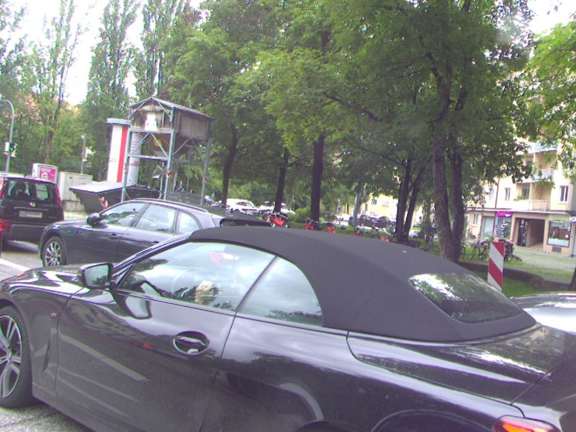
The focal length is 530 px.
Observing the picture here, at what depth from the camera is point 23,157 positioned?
211ft

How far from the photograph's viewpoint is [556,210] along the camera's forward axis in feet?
139

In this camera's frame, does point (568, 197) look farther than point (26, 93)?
No

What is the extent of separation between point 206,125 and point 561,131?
14455 mm

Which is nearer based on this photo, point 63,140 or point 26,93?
point 26,93

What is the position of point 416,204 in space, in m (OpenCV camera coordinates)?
(6.61, -0.55, 26.64)

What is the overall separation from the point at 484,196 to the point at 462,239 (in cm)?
1187

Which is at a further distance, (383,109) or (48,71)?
(48,71)

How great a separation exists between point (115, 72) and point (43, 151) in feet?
37.8

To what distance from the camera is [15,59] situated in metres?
58.5

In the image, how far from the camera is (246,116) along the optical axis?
18.9 m

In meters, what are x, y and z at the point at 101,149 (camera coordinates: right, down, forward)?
(-21.78, -7.64, 68.69)

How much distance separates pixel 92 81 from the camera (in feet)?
213

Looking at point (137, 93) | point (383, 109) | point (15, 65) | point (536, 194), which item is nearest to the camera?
point (383, 109)

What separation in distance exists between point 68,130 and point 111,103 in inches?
221

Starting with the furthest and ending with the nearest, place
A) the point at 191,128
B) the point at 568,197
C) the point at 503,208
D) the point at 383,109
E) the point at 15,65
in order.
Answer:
1. the point at 15,65
2. the point at 503,208
3. the point at 568,197
4. the point at 191,128
5. the point at 383,109

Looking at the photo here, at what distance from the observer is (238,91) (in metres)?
18.2

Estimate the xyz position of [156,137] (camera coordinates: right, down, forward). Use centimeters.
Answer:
(-457, -272, 2027)

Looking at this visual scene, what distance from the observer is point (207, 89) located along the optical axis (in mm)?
22024

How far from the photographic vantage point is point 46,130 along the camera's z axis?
2454 inches

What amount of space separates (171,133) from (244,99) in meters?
2.89

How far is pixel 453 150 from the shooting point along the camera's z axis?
1161 cm

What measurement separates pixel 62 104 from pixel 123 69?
24.9 ft
